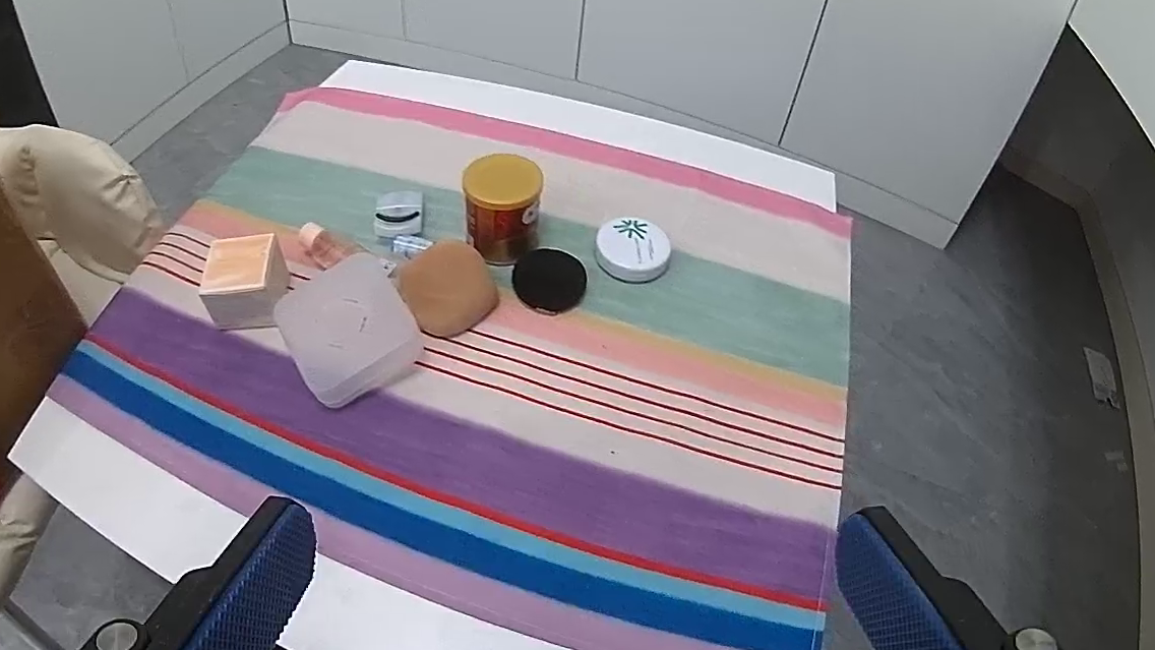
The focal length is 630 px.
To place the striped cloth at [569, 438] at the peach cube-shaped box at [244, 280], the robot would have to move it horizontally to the left in the image.
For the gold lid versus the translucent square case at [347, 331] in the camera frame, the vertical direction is up.
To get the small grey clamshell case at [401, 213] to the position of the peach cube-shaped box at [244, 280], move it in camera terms 86 millimetres left, 57 millimetres down and 89 millimetres back.
